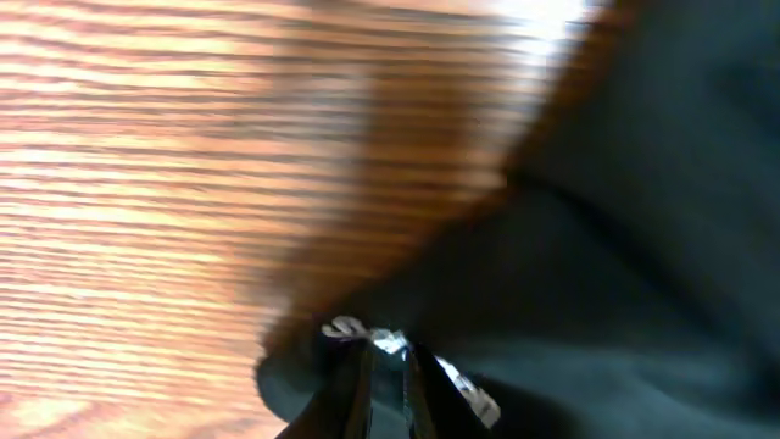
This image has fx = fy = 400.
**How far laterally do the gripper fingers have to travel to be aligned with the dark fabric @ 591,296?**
right: 4.4 cm

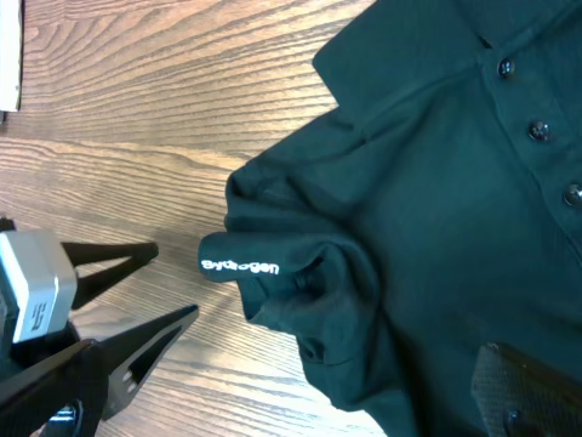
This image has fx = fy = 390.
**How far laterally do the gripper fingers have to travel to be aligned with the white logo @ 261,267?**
left: 2.0 cm

